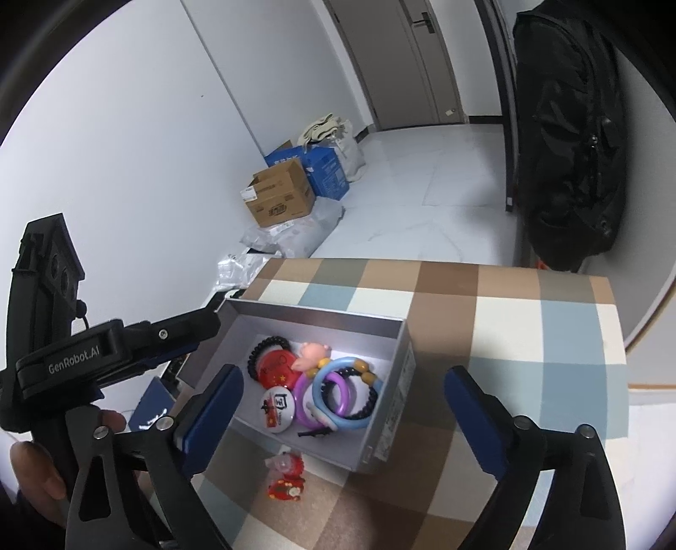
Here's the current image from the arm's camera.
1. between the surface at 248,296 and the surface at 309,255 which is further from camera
the surface at 309,255
